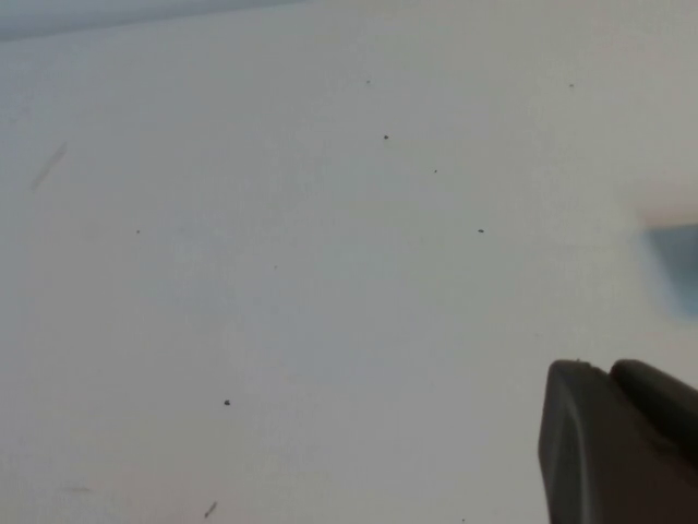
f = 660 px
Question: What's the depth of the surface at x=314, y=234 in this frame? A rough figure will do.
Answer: Its depth is about 38 centimeters.

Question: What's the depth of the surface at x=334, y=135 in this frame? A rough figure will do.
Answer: Its depth is about 44 centimeters.

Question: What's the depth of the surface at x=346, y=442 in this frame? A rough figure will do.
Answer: Its depth is about 29 centimeters.

